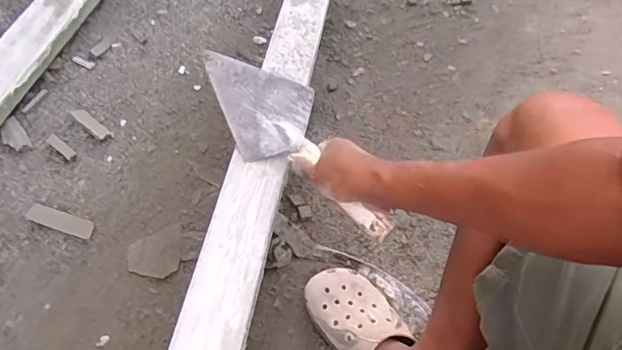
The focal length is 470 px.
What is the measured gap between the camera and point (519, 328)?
1.559ft

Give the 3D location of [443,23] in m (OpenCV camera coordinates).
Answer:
(0.300, -0.342, 1.070)

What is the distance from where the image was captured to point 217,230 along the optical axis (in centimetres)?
59.5

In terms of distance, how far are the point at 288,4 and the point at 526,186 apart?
60.9 centimetres

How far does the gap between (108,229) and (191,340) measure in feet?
1.196

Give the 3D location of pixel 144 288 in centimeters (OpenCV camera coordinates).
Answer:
(-26.4, 17.9, 75.0)

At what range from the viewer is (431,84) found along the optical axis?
987mm

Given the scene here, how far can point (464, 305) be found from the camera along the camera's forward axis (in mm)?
578

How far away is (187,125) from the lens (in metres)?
0.920

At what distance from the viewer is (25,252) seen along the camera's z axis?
2.512 feet

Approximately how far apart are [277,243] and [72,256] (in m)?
0.331

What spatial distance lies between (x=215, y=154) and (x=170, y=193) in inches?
4.37

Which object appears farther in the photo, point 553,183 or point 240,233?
point 240,233

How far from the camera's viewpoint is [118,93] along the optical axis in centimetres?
94.3

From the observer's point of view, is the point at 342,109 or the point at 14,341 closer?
the point at 14,341

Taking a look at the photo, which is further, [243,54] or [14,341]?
[243,54]

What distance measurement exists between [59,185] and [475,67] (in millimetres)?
839

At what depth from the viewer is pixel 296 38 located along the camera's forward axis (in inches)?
31.49

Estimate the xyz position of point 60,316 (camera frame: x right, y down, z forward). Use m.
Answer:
(-0.381, 0.216, 0.724)

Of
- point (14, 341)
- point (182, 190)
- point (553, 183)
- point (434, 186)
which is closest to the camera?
point (553, 183)

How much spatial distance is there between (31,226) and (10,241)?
0.136ft

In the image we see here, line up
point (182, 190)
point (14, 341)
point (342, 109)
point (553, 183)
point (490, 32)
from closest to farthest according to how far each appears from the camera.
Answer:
1. point (553, 183)
2. point (14, 341)
3. point (182, 190)
4. point (342, 109)
5. point (490, 32)

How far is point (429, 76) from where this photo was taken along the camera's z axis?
100.1 centimetres
